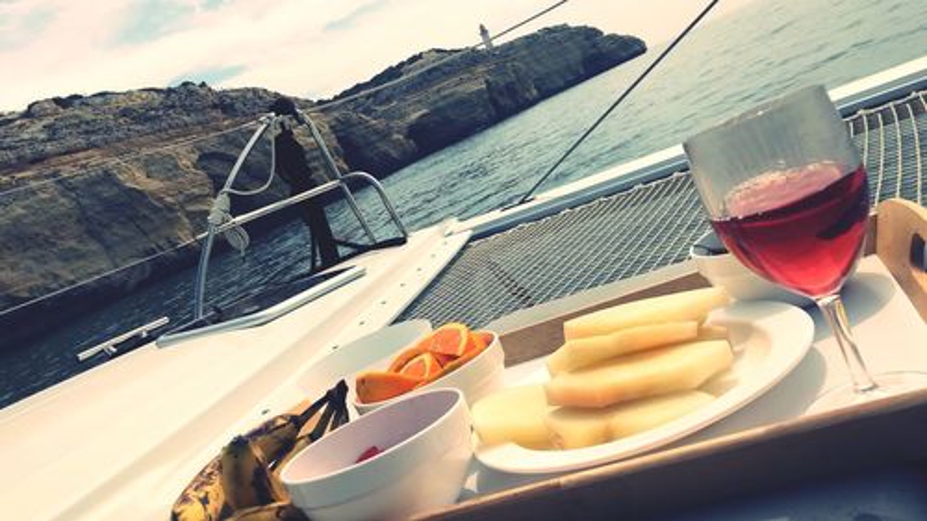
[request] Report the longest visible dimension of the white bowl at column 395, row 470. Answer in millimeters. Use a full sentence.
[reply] The object referred to as the white bowl at column 395, row 470 is roughly 111 mm long.
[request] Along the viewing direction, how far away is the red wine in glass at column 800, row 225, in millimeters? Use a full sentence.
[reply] The z-distance from the camera to the red wine in glass at column 800, row 225 is 674 mm.
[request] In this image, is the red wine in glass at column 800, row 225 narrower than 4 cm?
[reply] No
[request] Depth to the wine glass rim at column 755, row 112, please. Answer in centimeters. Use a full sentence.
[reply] From the lens, the wine glass rim at column 755, row 112 is about 67.1 cm away.
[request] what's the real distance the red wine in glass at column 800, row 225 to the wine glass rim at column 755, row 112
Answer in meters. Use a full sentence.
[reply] Taking depth into account, the red wine in glass at column 800, row 225 and the wine glass rim at column 755, row 112 are 0.067 m apart.
